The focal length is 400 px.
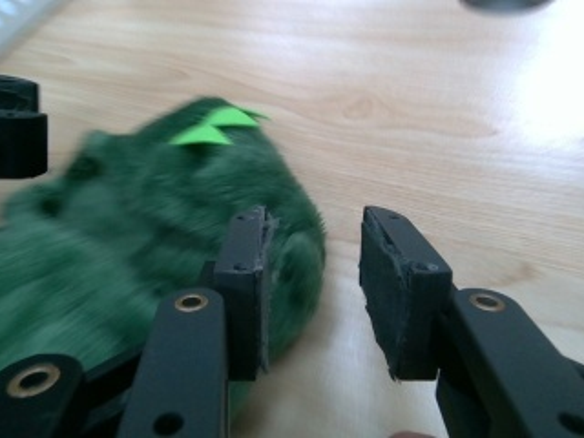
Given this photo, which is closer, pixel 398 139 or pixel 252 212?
pixel 252 212

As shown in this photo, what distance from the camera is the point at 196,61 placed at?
9.36 inches

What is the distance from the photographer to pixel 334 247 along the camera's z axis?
0.496 ft

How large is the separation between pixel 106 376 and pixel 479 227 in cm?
12.9

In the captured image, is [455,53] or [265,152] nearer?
[265,152]

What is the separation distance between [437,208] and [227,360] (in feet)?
0.364

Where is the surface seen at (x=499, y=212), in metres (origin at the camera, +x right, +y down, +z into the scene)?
(0.076, -0.002, 0.146)

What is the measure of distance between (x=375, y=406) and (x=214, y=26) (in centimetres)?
23.9

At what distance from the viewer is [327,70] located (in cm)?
20.9

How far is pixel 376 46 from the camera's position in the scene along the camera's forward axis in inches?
8.33

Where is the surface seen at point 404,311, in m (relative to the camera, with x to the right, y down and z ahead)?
(0.020, 0.016, 0.070)

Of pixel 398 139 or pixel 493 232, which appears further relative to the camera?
pixel 398 139

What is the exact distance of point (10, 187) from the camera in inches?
8.16

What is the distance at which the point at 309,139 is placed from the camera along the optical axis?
0.184m

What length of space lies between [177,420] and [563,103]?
0.620 feet

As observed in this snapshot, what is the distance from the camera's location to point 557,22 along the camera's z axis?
194 mm

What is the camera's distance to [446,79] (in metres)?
0.188

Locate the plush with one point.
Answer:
(97, 247)
